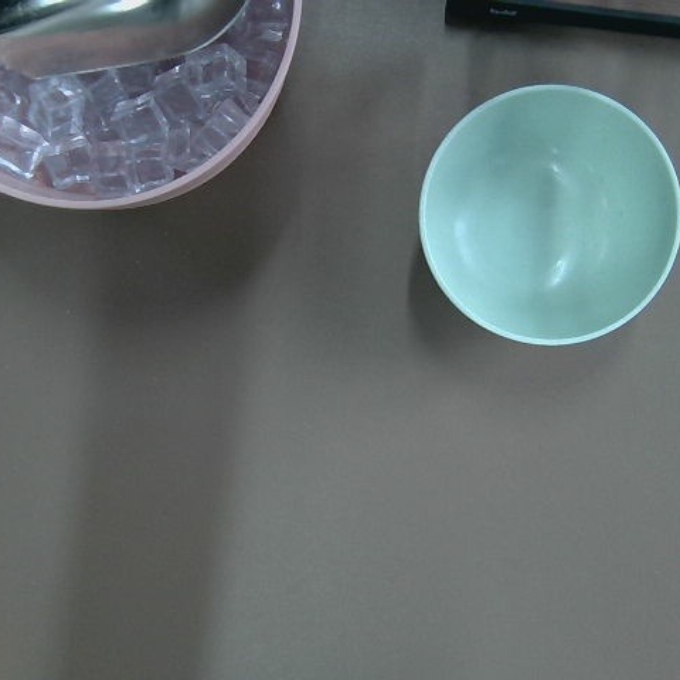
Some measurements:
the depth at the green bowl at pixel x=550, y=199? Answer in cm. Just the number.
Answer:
39.1
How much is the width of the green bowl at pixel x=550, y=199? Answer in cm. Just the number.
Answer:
13.6
